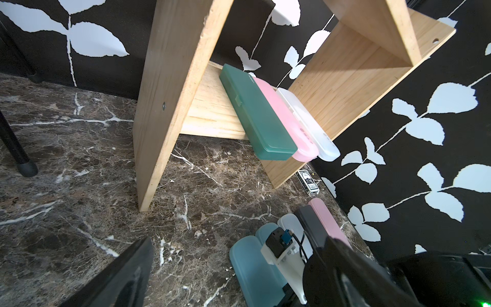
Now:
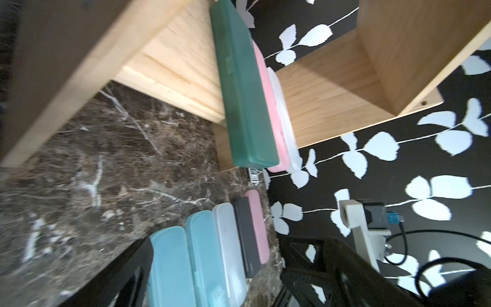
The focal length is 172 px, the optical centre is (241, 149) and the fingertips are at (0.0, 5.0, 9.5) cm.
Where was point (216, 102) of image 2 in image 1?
[236, 126]
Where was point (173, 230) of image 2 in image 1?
[246, 241]
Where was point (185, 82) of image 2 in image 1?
[213, 121]
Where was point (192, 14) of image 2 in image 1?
[209, 85]
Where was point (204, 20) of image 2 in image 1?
[217, 84]
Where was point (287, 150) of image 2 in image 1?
[313, 141]
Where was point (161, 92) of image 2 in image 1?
[202, 131]
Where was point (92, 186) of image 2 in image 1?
[184, 215]
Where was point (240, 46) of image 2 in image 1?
[242, 86]
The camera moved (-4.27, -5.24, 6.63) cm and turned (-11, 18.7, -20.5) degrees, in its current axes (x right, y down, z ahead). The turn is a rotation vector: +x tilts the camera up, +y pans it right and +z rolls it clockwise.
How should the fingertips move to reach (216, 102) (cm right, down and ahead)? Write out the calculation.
Match in image 1: (236, 126)
Lens distortion: small
Without the rotation = (236, 126) rotated by (11, -18.7, 20.5) degrees = (193, 78)
Shift in y = 78 - 102 = -24 px
Pixels from centre = 78 - 149 = -71 px
Depth = (focal length * move down - pixels from centre * move ahead) / shift = (172 * (-5.24) - (-71) * 6.63) / (-24) = (-901.28 - (-470.73)) / (-24) = -430.55 / (-24) = 17.9 cm
Right of the camera: about -2.5 cm
Down from the camera: about -4.5 cm
Offset = (right, down, depth) - fingertips = (-2.5, -4.5, 17.9) - (0.0, 5.0, 9.5) = (-2.5, -9.5, 8.4) cm
Would closing now pinch that exact spot? no
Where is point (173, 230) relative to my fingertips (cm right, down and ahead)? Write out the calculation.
Match in image 1: (246, 241)
Lens distortion: small
Without the rotation = (246, 241) rotated by (11, -18.7, 20.5) degrees = (164, 193)
Shift in y = 193 - 230 = -37 px
Pixels from centre = 193 - 149 = 44 px
Depth = (focal length * move down - pixels from centre * move ahead) / shift = (172 * (-5.24) - 44 * 6.63) / (-37) = (-901.28 - 291.72) / (-37) = -1193 / (-37) = 32.2 cm
Right of the camera: about -12.7 cm
Down from the camera: about 14.3 cm
Offset = (right, down, depth) - fingertips = (-12.7, 14.3, 32.2) - (0.0, 5.0, 9.5) = (-12.7, 9.3, 22.7) cm
Would closing now pinch that exact spot? no
